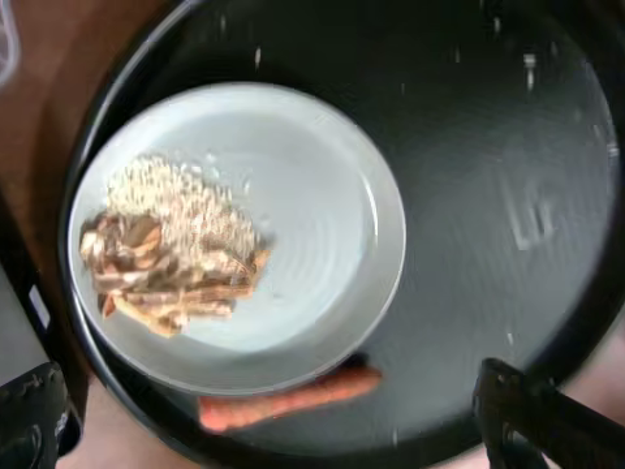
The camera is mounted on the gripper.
Q1. Is the grey-white plate at (x=268, y=142) too wide for a 300 mm grip? Return JSON.
A1. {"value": false}

Q2. what's the camera-frame offset from the grey-white plate at (x=268, y=142) to the carrot at (x=225, y=412) (left/right, up/down, forward/back)? I need it in mm. Use signs: + is right and down and forward. Return JSON.
A2. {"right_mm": -29, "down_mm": 164, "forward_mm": 44}

